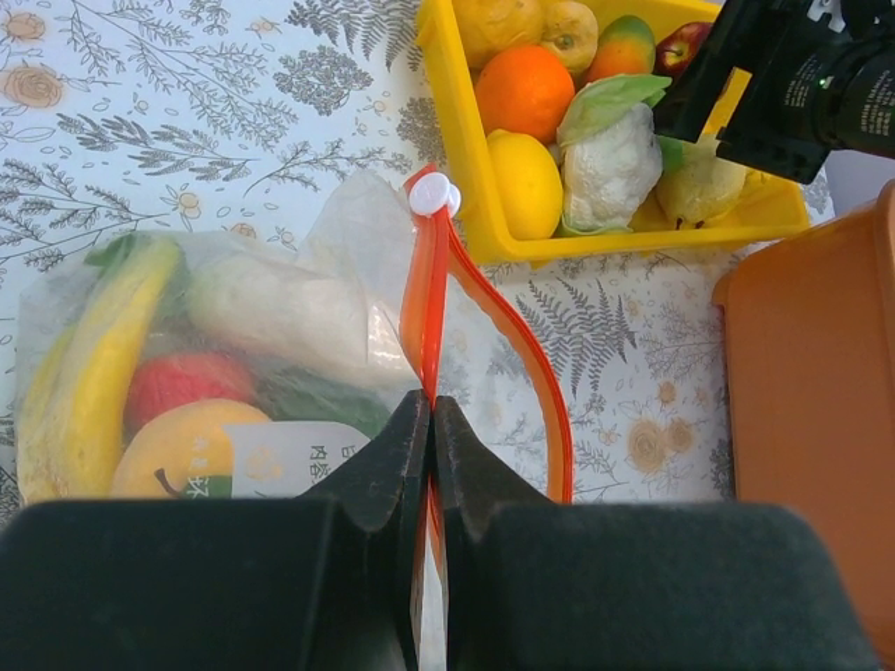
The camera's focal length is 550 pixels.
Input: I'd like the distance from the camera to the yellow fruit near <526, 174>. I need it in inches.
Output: It's roughly 15.1 inches from the lens.
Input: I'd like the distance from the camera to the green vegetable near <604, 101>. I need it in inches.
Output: It's roughly 14.8 inches from the lens.
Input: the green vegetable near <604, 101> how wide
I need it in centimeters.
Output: Approximately 3.1 centimeters.
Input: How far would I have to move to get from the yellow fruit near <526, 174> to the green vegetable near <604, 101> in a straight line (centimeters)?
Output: Around 7.3 centimeters, point to point.
